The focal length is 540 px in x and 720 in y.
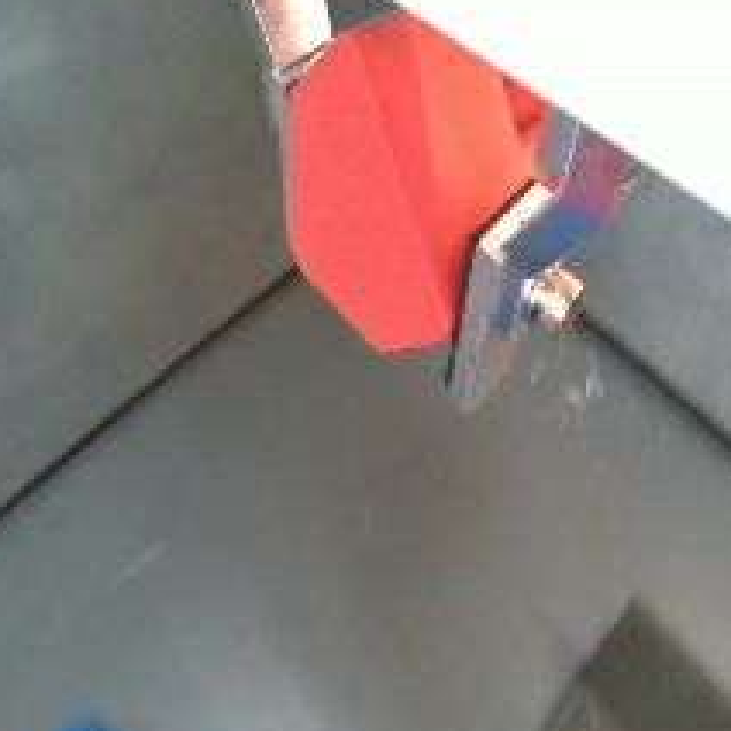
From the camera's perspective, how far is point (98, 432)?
31.3 cm

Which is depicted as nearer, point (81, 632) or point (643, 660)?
point (643, 660)

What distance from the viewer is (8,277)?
11.02 inches

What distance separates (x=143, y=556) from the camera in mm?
279

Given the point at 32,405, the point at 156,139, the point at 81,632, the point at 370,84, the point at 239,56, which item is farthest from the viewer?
the point at 239,56

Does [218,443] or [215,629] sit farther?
[218,443]

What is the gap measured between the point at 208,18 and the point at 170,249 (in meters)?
0.106

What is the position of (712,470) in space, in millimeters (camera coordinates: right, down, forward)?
(198, 45, 308)

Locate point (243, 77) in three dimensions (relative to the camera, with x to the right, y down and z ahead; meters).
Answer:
(-0.076, -0.134, 0.340)

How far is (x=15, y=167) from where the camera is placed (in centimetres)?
28.0

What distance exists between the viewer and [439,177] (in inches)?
5.14

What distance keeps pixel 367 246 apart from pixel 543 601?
0.650 feet

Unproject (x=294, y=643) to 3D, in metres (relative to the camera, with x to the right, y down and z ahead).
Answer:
(-0.035, 0.102, 0.260)

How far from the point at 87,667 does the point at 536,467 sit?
0.811 feet

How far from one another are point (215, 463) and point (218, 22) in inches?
7.84

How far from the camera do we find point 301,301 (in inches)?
14.24

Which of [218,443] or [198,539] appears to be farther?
[218,443]

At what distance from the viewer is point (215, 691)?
9.79 inches

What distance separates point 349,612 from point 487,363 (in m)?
0.172

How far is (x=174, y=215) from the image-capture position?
0.322m

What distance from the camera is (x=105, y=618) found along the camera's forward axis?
0.263 meters

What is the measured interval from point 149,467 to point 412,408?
0.154 metres

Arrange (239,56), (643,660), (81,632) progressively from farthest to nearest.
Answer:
(239,56), (81,632), (643,660)
